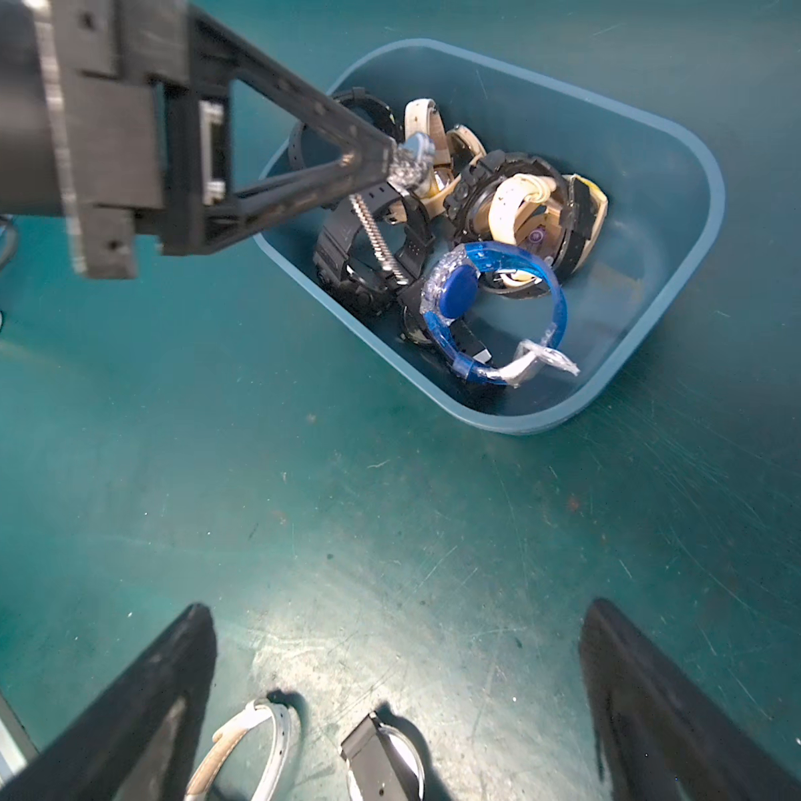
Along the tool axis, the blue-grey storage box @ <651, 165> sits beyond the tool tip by 19 centimetres.
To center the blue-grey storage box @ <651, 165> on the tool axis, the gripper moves 13 centimetres to the right and 8 centimetres up.
